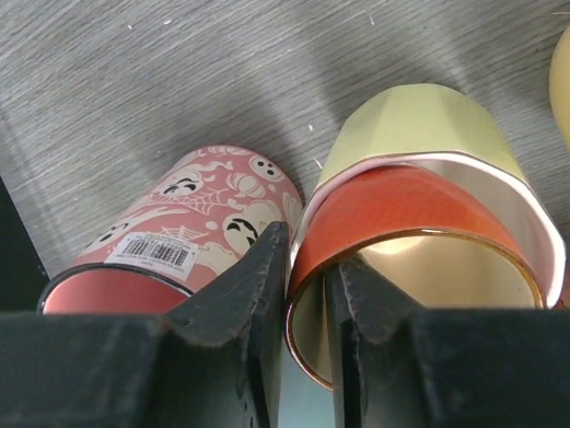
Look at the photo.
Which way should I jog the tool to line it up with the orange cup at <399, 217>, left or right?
right

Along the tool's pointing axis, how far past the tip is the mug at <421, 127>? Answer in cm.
2.4

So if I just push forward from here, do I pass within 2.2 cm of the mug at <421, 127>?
No

